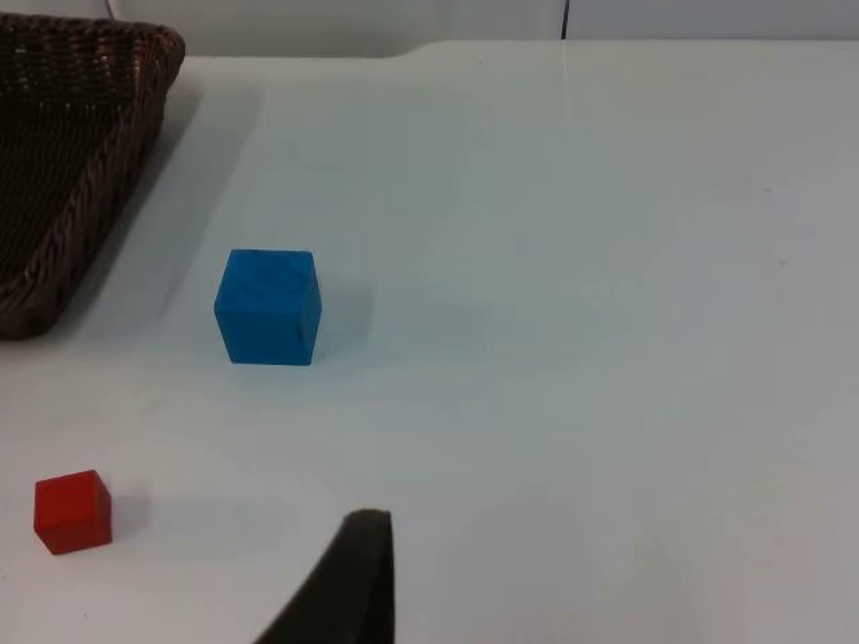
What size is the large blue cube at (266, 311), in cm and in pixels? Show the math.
Actual size ≈ 6.9 cm
Endpoints: (265, 364), (269, 250)
Apparent size = √((269 - 265)² + (364 - 250)²) = 114 px
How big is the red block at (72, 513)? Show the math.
Actual size ≈ 3.8 cm
Endpoints: (64, 476), (80, 548)
Apparent size = √((80 - 64)² + (548 - 476)²) = 74 px
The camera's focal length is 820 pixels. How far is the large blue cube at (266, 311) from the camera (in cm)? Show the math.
Depth = focal length · actual size / apparent size = 820 · 6.9 / 114 = 49.6 cm
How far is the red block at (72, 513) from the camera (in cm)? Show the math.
Depth = focal length · actual size / apparent size = 820 · 3.8 / 74 = 42.1 cm
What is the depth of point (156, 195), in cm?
60.4
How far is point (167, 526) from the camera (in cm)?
43.0
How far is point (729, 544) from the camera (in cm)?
41.9
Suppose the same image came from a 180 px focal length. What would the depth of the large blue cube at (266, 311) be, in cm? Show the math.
Depth = focal length · actual size / apparent size = 180 · 6.9 / 114 = 10.9 cm
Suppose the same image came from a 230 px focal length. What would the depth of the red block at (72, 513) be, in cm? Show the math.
Depth = focal length · actual size / apparent size = 230 · 3.8 / 74 = 11.8 cm
